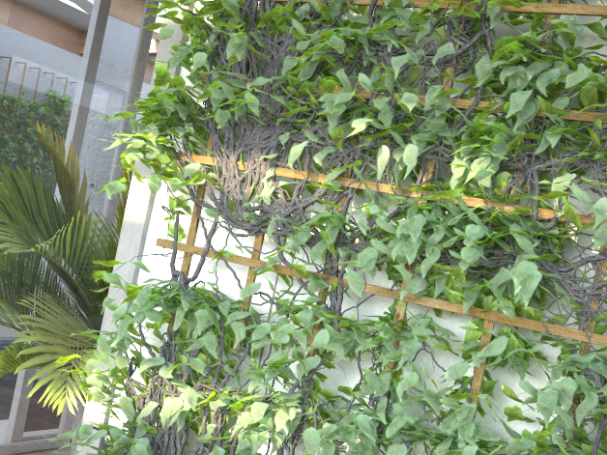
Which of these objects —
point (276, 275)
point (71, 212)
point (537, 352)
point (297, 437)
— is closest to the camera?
point (537, 352)

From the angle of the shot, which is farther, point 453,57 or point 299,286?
point 299,286

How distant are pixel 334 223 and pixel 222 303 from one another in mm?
360

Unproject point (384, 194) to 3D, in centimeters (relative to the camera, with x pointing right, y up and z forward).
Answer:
(19, 8, 197)

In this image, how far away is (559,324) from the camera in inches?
66.5

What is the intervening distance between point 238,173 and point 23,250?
93cm

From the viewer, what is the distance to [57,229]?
2.61m

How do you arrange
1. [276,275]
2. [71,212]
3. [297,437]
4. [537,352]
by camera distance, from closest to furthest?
[537,352] → [297,437] → [276,275] → [71,212]

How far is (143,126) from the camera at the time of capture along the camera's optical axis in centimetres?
221

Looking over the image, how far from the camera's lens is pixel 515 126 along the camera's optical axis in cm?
173

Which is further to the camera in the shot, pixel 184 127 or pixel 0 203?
pixel 0 203

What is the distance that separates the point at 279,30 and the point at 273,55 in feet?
0.20

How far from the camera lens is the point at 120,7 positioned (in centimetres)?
259

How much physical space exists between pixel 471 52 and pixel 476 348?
636mm

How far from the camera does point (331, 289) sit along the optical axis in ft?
6.30

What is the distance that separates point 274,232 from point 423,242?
1.32 ft

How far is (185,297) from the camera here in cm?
206

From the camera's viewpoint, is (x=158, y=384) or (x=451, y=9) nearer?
(x=451, y=9)

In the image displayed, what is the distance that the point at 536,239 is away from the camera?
5.61ft

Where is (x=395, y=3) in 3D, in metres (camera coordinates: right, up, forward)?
(0.20, 0.48, 1.86)

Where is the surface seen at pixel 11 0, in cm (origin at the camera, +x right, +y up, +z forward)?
(-94, 73, 283)

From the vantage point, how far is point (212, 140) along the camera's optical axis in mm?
2155

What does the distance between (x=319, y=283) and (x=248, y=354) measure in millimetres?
354
